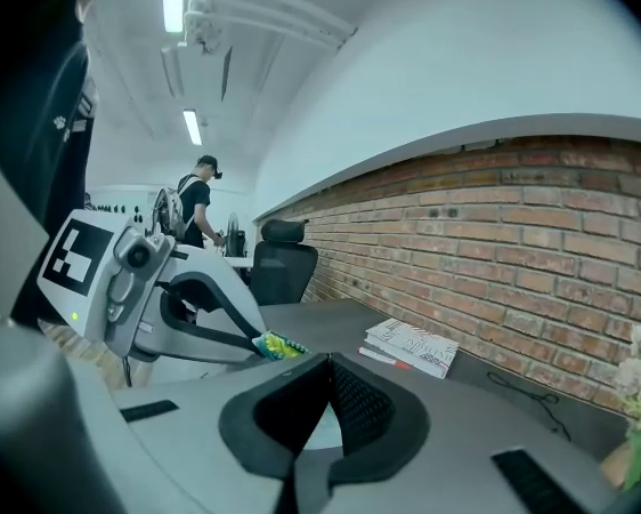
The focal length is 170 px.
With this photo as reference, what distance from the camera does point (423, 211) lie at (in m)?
0.592

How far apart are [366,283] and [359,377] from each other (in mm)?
803

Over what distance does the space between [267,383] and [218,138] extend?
476.2cm

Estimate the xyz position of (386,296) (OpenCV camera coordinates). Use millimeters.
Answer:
(294, 176, 728)

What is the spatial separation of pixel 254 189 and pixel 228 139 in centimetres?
130.7

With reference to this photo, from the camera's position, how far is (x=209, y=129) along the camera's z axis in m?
2.859

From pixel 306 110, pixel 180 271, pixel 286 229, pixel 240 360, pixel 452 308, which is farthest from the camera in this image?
pixel 306 110

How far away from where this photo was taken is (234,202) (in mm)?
4140

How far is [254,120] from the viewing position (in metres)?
2.697

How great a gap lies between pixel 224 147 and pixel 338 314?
15.940 ft

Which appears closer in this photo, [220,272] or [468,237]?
[220,272]

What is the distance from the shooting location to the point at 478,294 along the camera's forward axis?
1.311 ft

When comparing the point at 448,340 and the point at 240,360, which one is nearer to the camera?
the point at 240,360

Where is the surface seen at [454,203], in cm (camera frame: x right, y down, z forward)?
(45.3, -19.0, 48.5)

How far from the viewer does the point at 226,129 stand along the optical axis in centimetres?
293.3

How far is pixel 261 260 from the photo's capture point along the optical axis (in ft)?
3.743

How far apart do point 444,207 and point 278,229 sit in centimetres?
87.8

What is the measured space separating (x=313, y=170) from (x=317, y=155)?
109mm

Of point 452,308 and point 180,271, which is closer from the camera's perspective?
point 180,271

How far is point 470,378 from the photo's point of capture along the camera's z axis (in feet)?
0.941

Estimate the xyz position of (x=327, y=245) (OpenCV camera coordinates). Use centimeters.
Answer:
(5.1, -8.4, 120.4)

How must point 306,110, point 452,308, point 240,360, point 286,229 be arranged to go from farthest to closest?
point 306,110 → point 286,229 → point 452,308 → point 240,360

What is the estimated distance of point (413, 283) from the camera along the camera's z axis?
2.014 feet
